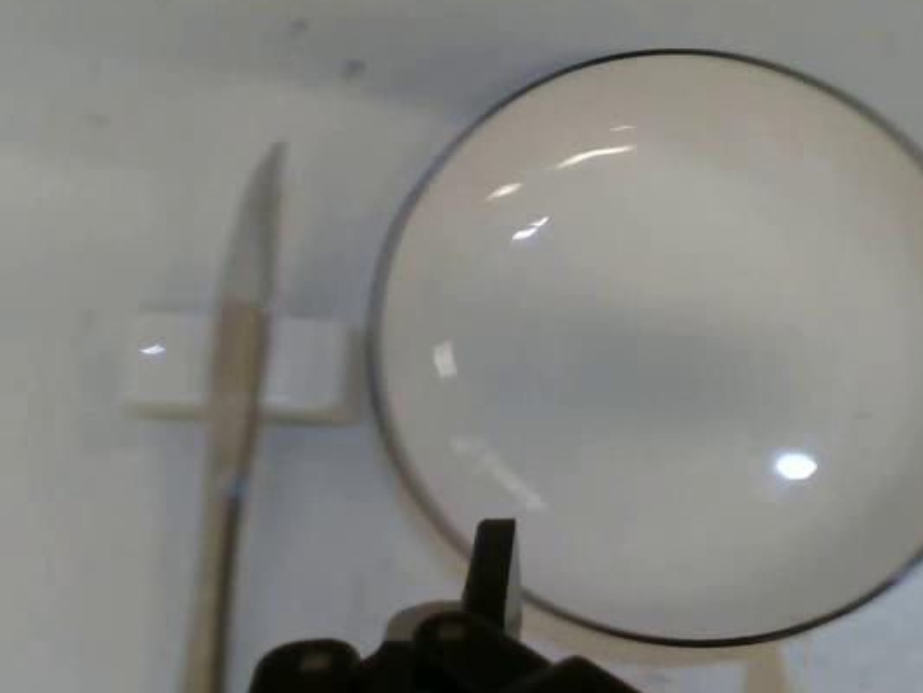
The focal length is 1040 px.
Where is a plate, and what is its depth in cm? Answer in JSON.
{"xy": [693, 338], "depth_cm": 33.8}
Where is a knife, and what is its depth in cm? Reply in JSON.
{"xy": [231, 451], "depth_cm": 34.0}
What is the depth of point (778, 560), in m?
0.311
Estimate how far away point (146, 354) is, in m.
0.340
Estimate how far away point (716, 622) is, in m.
0.299
